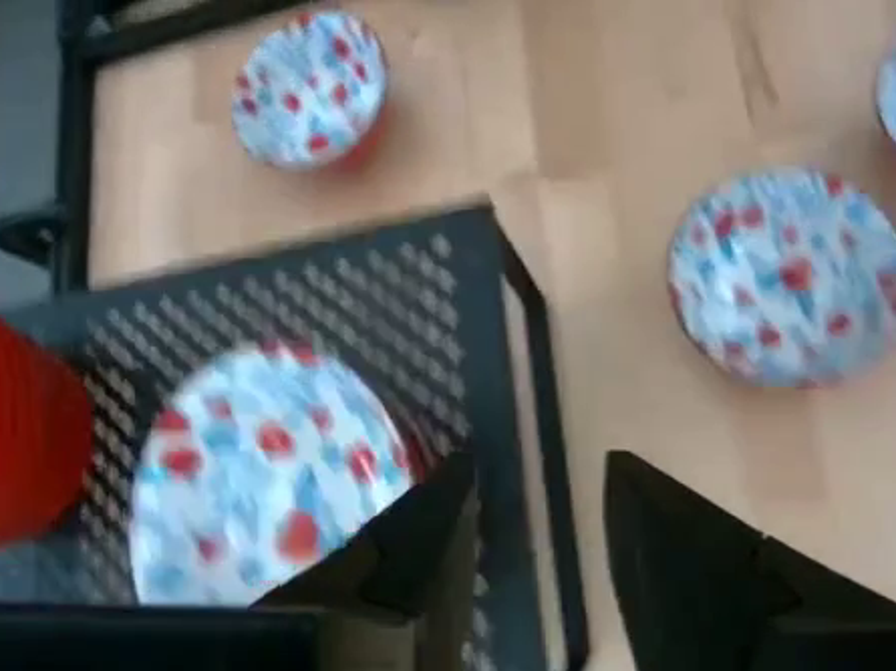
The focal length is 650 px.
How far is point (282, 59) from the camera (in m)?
0.484
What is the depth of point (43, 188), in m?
0.533
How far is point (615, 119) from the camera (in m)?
0.456
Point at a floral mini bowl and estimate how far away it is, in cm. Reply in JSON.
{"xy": [260, 496], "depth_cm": 24.7}
